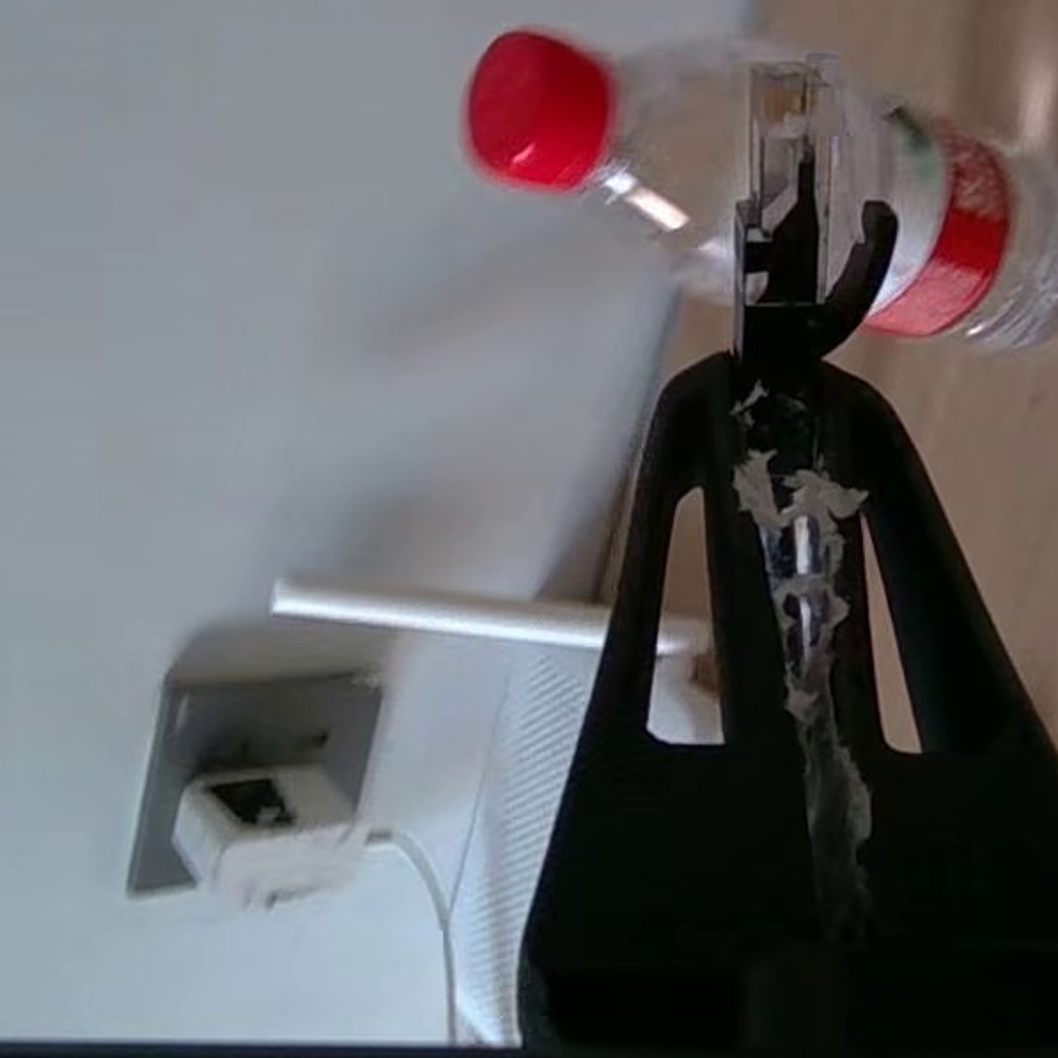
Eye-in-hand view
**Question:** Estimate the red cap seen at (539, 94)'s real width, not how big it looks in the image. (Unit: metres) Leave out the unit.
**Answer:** 0.031

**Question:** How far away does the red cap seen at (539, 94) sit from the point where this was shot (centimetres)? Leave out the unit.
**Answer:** 23.9

